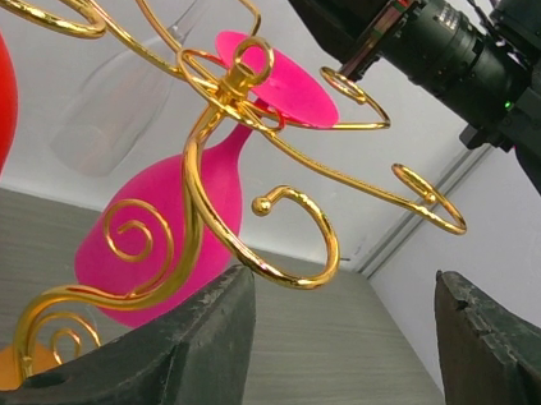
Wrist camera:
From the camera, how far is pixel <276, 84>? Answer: Approximately 28.3 centimeters.
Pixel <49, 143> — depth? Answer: Approximately 65.0 centimeters.
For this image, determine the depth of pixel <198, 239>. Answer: Approximately 27.9 centimeters.
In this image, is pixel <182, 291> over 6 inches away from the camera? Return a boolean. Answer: True
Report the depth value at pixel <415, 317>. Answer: Approximately 95.2 centimeters.
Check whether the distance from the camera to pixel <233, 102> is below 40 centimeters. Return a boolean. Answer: True
